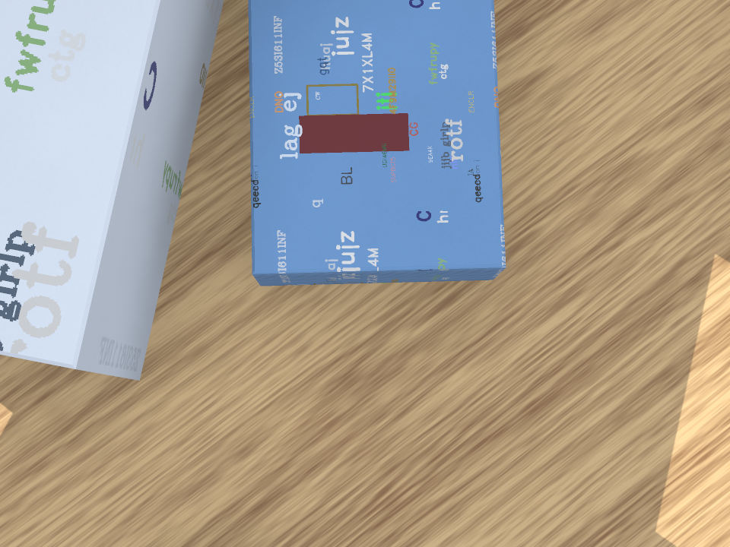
Q1. Now determine: point 582,156 or point 35,10, which is farther from the camera?
A1. Point 582,156

Q2. What distance is there between point 439,188 and point 35,10? A rough figure will do.
A2. About 11 centimetres

Q3. Compute the norm of the vector from point 153,190 to point 236,299. A rough figure will do.
A3. About 5 centimetres

Q4. How far away from the viewer does point 153,190 sit? A rough figure will do.
A4. About 27 centimetres

Q5. Depth to point 302,235, please. A rough figure will do.
A5. About 28 centimetres

Q6. Estimate the real-world distance between point 582,156 and point 302,235. A rough figure will do.
A6. About 9 centimetres

